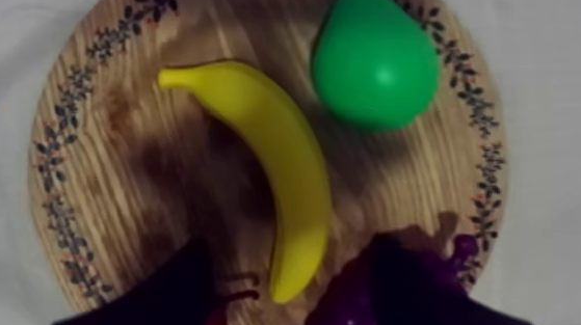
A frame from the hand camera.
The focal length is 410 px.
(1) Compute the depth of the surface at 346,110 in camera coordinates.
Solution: About 0.199 m from the camera.
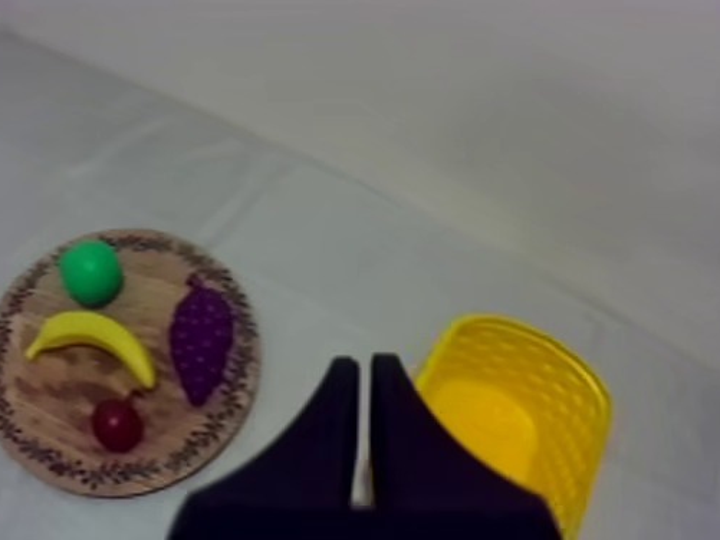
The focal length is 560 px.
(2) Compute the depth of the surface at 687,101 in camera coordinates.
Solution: About 0.490 m from the camera.
